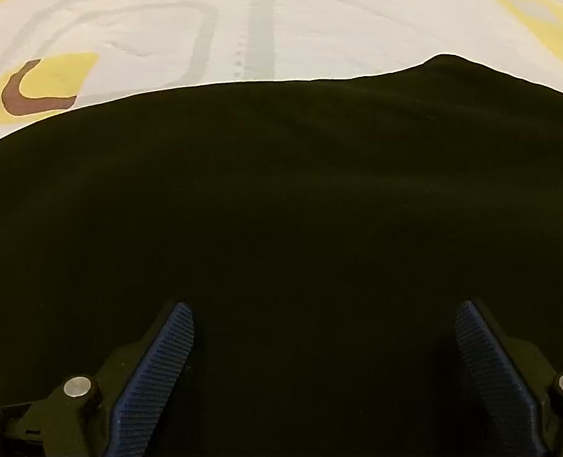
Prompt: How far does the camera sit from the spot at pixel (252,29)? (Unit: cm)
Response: It's 25.8 centimetres away.

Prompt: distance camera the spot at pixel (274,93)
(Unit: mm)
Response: 182 millimetres.

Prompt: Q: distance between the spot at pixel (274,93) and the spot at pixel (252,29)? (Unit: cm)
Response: The distance is about 11.0 centimetres.

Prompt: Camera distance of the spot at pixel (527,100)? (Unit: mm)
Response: Roughly 193 millimetres from the viewpoint.

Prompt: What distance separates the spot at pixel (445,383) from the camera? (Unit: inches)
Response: 4.4 inches from the camera.

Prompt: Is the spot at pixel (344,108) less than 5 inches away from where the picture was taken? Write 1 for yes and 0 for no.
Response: 0

